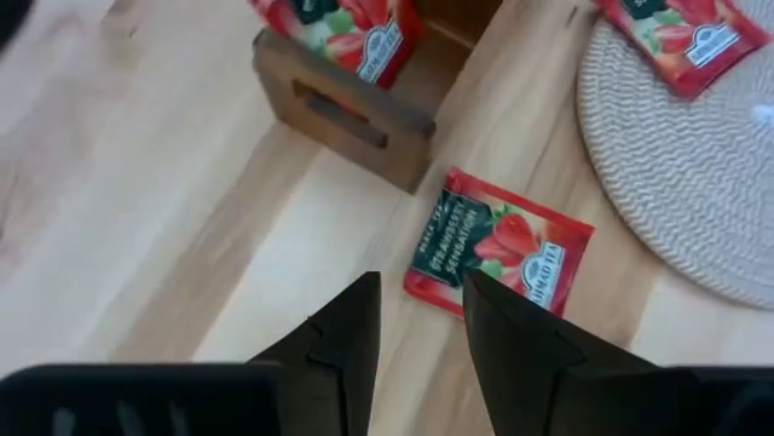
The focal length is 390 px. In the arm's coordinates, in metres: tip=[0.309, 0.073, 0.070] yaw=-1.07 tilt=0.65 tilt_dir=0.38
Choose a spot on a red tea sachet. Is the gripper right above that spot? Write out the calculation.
Red tea sachet: pixel (694, 35)
Spot straight below the gripper: (397, 309)
Error right in the picture ≈ 0.154 m
Error up in the picture ≈ 0.139 m
Picture right, in the arm's axes = (cos(yaw), sin(yaw)) = (cos(-1.07), sin(-1.07)) = (0.480, -0.877)
Picture up, in the arm's axes = (-sin(yaw), cos(yaw)) = (0.877, 0.480)
Move = error right × picture right + error up × picture up = 0.154 × (0.480, -0.877) + 0.139 × (0.877, 0.480) = (0.196, -0.068) m
Target = tip + move = (0.309, 0.073) + (0.196, -0.068) = (0.505, 0.005) m
Length of the move = √(0.196² + (-0.068)²) = 0.207 m
Lined up (within 0.02 m)? 0.207 ≥ 0.02, so no
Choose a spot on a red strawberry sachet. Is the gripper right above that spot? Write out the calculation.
Red strawberry sachet: pixel (496, 234)
Spot straight below the gripper: (397, 309)
Error right in the picture ≈ 0.046 m
Error up in the picture ≈ 0.034 m
Picture right, in the arm's axes = (cos(yaw), sin(yaw)) = (cos(-1.07), sin(-1.07)) = (0.480, -0.877)
Picture up, in the arm's axes = (-sin(yaw), cos(yaw)) = (0.877, 0.480)
Move = error right × picture right + error up × picture up = 0.046 × (0.480, -0.877) + 0.034 × (0.877, 0.480) = (0.052, -0.024) m
Target = tip + move = (0.309, 0.073) + (0.052, -0.024) = (0.361, 0.049) m
Length of the move = √(0.052² + (-0.024)²) = 0.057 m
Lined up (within 0.02 m)? 0.057 ≥ 0.02, so no
